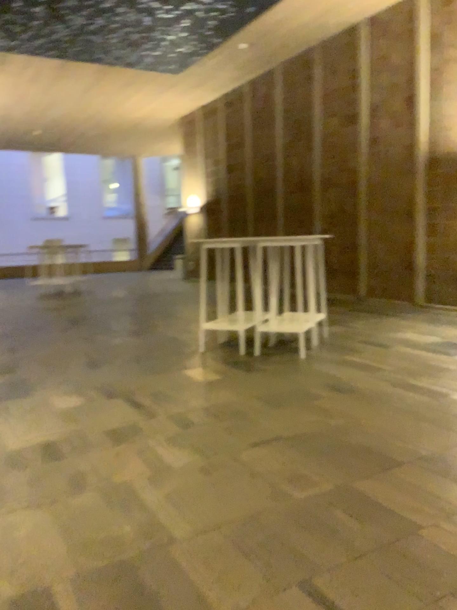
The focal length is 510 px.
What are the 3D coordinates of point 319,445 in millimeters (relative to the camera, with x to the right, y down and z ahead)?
(514, 826, 2875)

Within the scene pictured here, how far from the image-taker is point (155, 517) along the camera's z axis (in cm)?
218

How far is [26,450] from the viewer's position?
9.61ft

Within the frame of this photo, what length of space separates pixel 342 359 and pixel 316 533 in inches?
114

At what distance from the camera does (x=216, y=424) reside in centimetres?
325

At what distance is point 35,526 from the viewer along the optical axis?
2129mm

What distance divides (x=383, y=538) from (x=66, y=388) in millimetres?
2808

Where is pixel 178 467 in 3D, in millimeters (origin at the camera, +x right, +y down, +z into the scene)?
(-254, 875, 2658)

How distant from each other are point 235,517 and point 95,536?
0.58 meters

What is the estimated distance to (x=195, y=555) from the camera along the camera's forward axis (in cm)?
190

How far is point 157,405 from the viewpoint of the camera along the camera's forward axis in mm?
3646

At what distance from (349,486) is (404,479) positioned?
0.28 metres

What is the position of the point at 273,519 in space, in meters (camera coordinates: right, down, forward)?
(0.19, 0.92, 2.13)

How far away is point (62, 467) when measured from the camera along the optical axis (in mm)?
2697

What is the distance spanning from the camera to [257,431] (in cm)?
312

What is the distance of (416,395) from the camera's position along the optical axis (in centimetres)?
370
